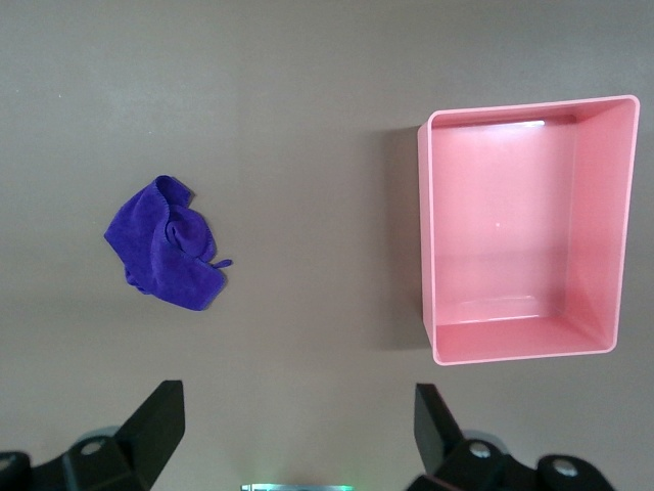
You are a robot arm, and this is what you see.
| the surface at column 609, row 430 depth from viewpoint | 0.656m. |
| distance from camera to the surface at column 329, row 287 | 0.600m. |
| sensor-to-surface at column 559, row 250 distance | 0.584m. |
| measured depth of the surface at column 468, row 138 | 0.548m. |
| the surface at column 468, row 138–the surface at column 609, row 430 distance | 0.545m. |
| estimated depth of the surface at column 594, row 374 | 0.633m. |
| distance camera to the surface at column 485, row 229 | 0.577m. |
